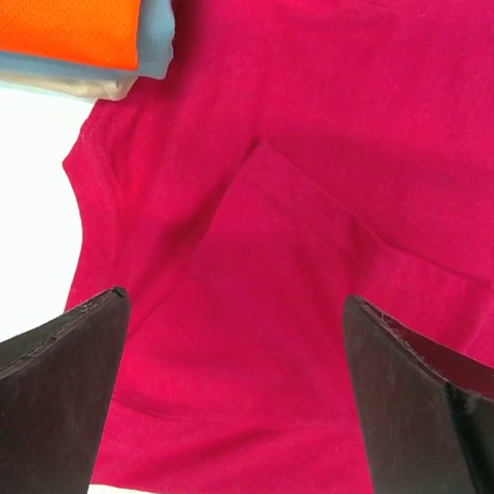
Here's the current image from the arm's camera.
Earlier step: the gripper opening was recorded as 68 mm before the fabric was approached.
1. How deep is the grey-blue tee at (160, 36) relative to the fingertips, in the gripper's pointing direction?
8.6 centimetres
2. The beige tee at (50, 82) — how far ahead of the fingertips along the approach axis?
9.3 centimetres
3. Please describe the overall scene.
A crimson-pink piece of fabric, somewhat wrinkled and folded, lies spread over a white surface and fills most of the view. Several folded fabrics, with orange, grey-blue and beige layers, are stacked in the upper left corner. Two dark gripper fingers extend into view from the lower left and lower right.
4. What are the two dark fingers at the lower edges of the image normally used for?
Gripping and holding objects.
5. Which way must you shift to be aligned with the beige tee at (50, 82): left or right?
Left
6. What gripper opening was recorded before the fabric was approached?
68 mm
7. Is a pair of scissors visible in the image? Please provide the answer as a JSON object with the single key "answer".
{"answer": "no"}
